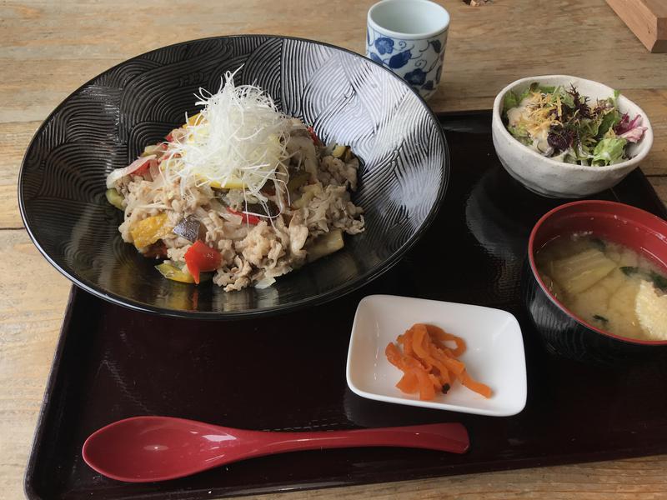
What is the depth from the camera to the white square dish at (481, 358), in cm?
33.6
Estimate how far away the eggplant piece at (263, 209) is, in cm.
40.1
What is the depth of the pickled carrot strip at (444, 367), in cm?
32.6
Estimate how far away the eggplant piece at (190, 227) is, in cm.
38.8
